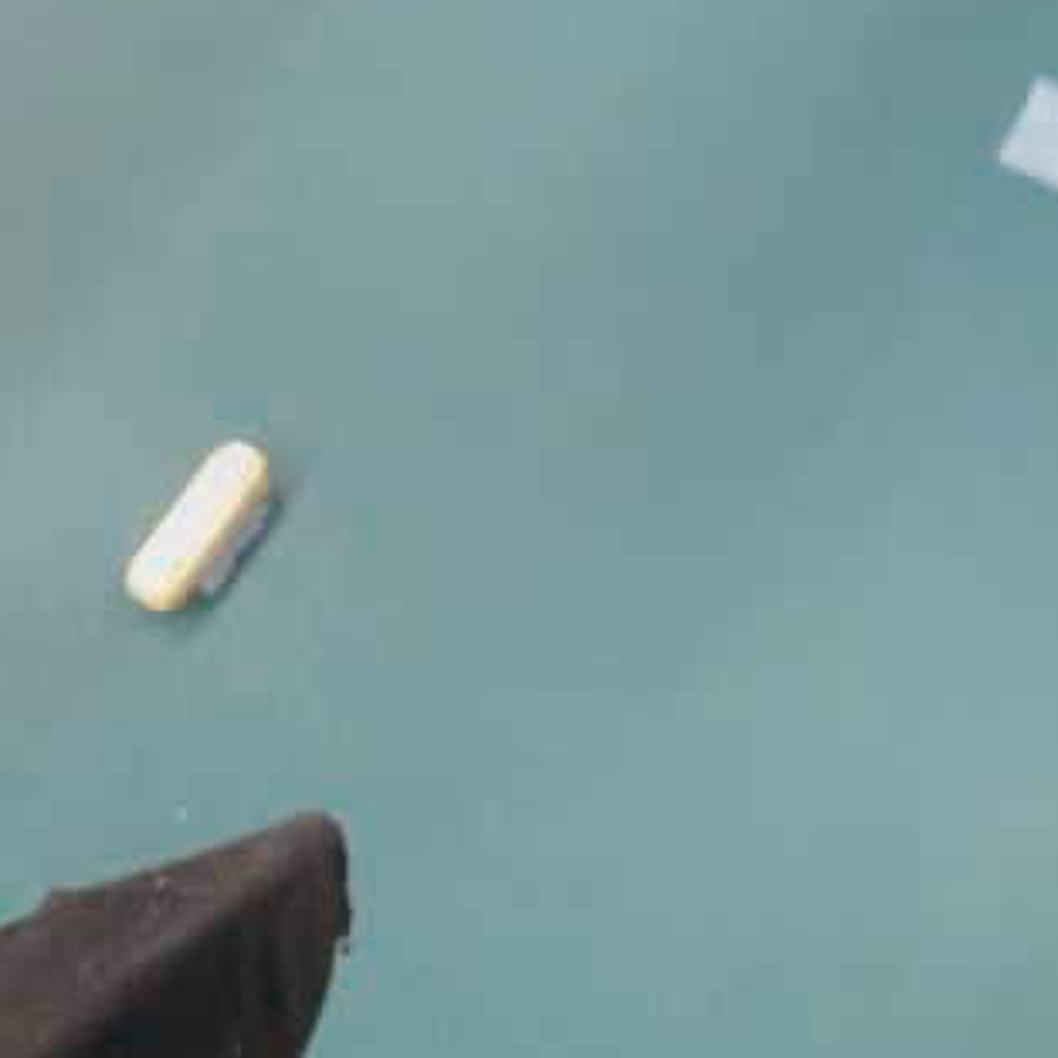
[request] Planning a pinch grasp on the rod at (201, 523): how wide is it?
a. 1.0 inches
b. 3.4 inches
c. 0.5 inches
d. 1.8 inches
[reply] c
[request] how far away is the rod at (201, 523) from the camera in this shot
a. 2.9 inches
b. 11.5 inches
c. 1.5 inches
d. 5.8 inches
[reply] b
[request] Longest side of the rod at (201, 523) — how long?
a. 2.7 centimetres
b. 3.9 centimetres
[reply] a
